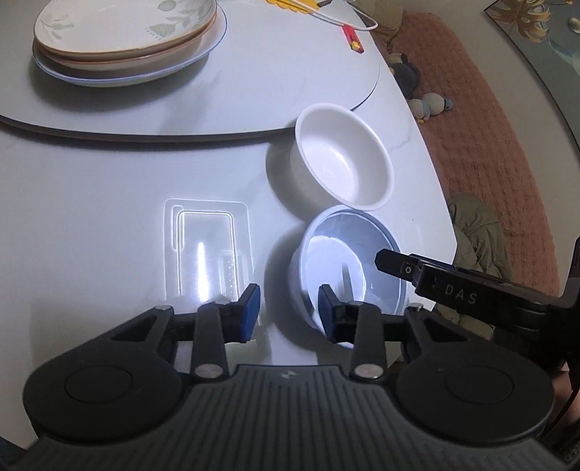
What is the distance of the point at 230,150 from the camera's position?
24.2cm

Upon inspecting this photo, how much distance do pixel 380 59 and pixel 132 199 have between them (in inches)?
21.80

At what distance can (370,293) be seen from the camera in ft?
0.80

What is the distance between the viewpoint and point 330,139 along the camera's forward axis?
29.2cm

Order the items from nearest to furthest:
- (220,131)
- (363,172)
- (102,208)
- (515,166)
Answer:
(102,208) → (220,131) → (363,172) → (515,166)

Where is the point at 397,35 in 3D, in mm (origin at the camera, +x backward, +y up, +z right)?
(-1445, 1343, 750)

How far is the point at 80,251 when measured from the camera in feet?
0.52

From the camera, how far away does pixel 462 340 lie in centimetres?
7.0

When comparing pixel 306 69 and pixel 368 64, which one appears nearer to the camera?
pixel 306 69

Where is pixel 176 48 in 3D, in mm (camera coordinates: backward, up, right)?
(-168, 142, -90)

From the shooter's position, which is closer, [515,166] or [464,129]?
[515,166]

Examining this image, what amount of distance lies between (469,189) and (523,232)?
364 millimetres

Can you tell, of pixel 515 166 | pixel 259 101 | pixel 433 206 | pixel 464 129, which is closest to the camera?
pixel 259 101

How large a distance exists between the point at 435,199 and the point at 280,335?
0.34m

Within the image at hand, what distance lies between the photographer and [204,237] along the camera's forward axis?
20.8 cm

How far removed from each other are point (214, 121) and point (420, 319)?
0.22 metres

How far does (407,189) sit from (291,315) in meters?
0.25

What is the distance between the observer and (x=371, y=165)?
293 millimetres

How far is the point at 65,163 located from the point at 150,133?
0.269ft

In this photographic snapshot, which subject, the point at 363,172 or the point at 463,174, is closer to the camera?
the point at 363,172

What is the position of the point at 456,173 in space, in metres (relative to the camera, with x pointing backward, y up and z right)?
(-1.198, 0.279, 0.859)

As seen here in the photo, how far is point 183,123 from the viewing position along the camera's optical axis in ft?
0.68

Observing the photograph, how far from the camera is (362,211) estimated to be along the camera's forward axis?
23.5 cm
